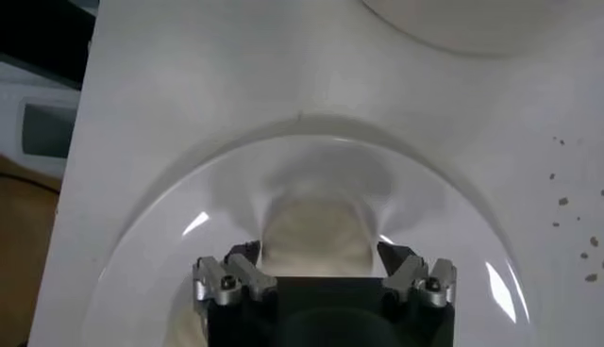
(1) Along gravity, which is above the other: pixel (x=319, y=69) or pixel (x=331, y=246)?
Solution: pixel (x=331, y=246)
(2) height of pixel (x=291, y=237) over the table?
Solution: 2.0 cm
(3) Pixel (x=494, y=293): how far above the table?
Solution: 1.7 cm
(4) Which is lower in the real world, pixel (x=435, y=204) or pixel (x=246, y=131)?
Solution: pixel (x=246, y=131)
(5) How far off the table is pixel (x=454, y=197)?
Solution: 2.6 cm
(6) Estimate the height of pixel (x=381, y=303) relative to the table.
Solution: 12.0 cm
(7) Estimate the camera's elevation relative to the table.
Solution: 24.9 cm
